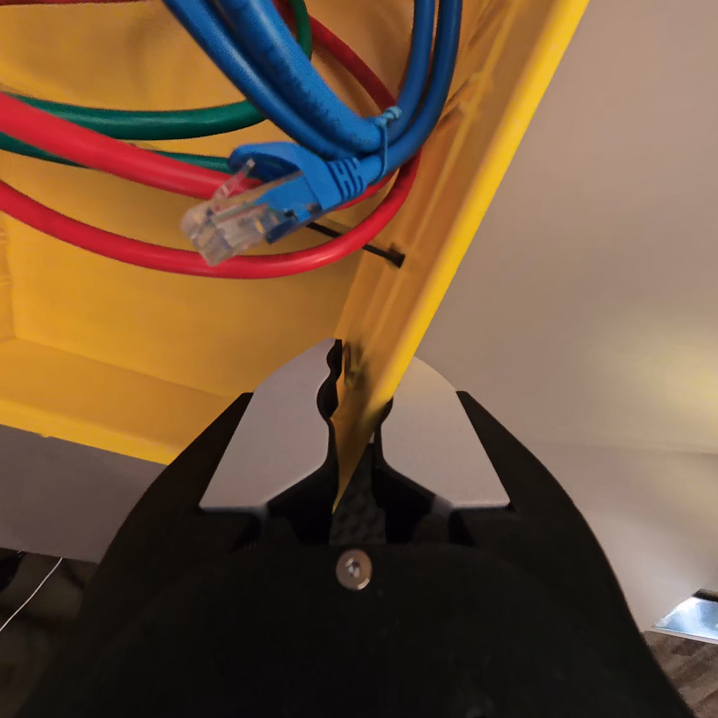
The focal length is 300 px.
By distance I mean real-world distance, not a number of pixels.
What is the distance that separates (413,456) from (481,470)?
0.02 meters

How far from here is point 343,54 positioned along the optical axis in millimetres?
126

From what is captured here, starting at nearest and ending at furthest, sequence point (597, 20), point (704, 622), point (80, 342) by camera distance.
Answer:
1. point (597, 20)
2. point (80, 342)
3. point (704, 622)

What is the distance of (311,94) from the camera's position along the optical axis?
0.204 ft

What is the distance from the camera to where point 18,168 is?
0.15 m

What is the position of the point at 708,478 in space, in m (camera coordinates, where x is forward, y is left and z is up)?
(0.249, -0.288, -0.099)

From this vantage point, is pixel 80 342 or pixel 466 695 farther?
pixel 80 342

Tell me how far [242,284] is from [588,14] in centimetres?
20.2

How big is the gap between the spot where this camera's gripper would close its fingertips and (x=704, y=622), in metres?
0.63

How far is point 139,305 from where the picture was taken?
183 mm

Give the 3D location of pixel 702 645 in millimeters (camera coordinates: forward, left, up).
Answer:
(1760, -2005, -1675)

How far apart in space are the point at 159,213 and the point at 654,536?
46.6 centimetres

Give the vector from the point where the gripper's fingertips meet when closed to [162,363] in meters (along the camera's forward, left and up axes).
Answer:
(0.054, 0.129, -0.010)

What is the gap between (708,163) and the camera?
6.07 inches

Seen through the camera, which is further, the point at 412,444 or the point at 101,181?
the point at 101,181

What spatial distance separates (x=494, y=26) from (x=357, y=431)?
0.438ft

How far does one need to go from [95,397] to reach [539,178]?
27.9 cm

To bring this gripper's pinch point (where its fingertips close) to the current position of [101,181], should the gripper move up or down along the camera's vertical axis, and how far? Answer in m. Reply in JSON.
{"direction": "up", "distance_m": 0.085}

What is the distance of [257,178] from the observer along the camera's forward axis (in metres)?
0.07

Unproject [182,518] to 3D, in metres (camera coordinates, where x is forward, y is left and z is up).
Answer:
(0.062, 0.036, -0.033)

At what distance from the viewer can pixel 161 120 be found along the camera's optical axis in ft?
0.26

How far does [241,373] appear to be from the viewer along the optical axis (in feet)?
0.66

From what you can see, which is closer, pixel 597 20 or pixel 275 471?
pixel 275 471

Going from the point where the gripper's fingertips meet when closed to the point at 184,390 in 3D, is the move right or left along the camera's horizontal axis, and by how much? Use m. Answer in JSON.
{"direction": "left", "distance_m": 0.116}

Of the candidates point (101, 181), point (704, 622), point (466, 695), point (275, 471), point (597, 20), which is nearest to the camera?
point (466, 695)

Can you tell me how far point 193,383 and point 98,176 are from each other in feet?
0.40

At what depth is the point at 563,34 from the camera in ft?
0.21
